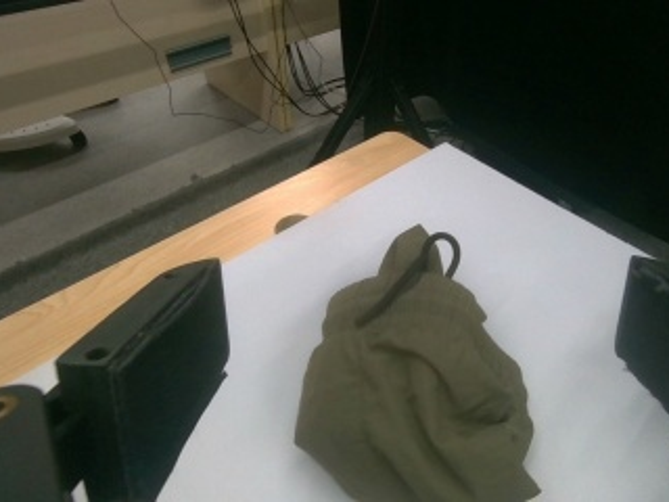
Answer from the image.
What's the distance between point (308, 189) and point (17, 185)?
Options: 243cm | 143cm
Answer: 143cm
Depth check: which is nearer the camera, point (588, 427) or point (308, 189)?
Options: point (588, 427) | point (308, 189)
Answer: point (588, 427)
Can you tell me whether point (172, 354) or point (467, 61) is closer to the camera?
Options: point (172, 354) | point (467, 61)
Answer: point (172, 354)
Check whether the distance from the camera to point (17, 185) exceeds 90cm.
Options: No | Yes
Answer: Yes
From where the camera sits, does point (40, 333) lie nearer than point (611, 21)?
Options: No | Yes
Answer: Yes
